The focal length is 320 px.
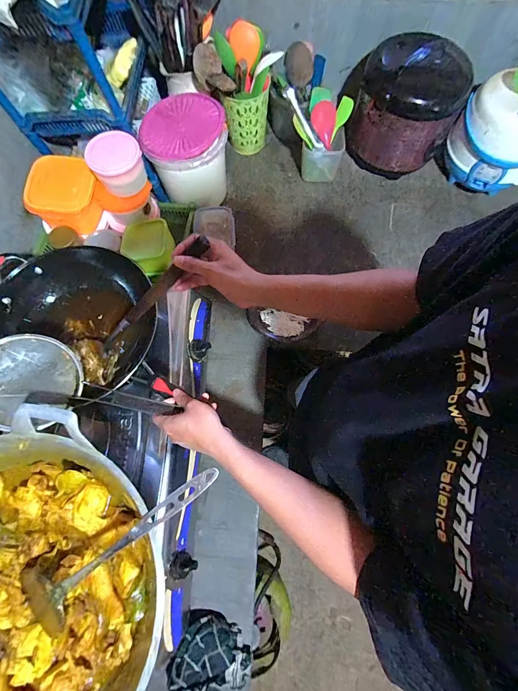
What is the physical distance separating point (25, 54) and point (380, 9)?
0.84 meters

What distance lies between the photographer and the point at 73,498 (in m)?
0.49

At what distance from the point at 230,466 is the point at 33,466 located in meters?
0.33

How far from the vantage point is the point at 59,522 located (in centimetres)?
49.6

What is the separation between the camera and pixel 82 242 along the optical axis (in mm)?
771

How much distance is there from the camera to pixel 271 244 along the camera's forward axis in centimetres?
91.4

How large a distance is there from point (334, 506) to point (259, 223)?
2.502 ft

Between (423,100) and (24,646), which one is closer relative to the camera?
(24,646)

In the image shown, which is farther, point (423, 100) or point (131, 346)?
point (423, 100)

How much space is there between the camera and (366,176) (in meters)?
0.97

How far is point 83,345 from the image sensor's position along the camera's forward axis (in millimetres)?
604

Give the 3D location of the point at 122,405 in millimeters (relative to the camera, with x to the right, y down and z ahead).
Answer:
(-217, 94, 513)

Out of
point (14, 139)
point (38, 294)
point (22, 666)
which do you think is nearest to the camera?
point (22, 666)

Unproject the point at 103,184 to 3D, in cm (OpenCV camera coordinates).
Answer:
(-34.4, -35.7, 71.5)

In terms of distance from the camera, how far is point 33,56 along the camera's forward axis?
697mm

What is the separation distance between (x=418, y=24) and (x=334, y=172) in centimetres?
38.0

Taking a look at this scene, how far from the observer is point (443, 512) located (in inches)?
9.56

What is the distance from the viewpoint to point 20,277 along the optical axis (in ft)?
2.08

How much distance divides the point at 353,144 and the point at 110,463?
1.01m

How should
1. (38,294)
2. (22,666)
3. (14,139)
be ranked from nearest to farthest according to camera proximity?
(22,666)
(38,294)
(14,139)

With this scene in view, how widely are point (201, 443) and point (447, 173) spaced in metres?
1.04

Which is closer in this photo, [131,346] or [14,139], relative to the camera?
[131,346]

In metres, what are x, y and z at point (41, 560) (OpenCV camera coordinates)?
(-0.316, 0.312, 0.469)
